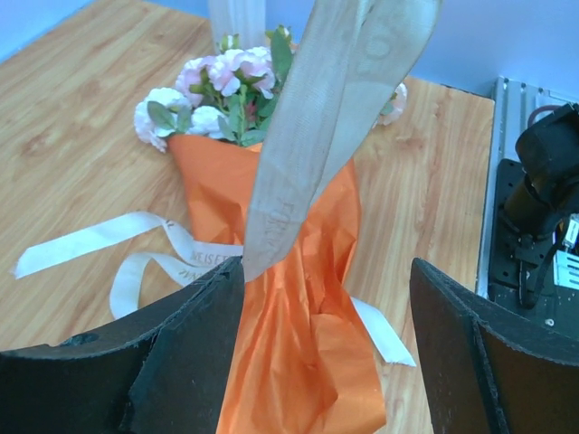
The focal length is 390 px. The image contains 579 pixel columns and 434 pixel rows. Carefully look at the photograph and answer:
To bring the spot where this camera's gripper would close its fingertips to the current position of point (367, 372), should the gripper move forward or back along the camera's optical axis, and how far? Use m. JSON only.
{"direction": "forward", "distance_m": 0.116}

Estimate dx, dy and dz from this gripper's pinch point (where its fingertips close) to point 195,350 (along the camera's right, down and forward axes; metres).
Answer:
(-0.036, 0.014, -0.052)

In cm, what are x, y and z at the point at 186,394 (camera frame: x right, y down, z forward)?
(-2.3, 4.1, 9.2)

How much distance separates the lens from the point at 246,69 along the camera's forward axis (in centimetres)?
47.2

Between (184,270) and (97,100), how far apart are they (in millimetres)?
305

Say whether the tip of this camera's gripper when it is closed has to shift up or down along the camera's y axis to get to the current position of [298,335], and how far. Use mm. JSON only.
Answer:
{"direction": "down", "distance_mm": 81}

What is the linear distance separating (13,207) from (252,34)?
38.5cm

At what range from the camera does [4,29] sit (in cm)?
61.4

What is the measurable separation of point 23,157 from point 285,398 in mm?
427

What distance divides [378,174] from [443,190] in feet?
0.285

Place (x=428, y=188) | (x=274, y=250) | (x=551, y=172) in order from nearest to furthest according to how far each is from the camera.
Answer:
(x=274, y=250) → (x=551, y=172) → (x=428, y=188)

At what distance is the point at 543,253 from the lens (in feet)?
1.384

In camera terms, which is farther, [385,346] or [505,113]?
[505,113]

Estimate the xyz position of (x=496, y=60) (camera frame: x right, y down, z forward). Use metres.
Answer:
(0.343, -0.261, 0.615)

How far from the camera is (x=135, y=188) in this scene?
475 millimetres

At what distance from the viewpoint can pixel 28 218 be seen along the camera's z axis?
44.6 centimetres

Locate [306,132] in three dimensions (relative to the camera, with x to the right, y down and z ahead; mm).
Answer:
(6, -31, 145)

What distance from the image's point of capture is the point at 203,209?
391 mm

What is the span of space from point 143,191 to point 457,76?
1.788 ft

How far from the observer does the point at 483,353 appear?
75 mm

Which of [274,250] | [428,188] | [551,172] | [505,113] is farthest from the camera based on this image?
[505,113]

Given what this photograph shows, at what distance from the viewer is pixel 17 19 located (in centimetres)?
62.6

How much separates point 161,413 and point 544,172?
39.4 centimetres

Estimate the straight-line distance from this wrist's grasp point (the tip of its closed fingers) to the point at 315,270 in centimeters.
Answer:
21.9

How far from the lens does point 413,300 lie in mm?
137

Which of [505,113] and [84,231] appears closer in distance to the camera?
[84,231]
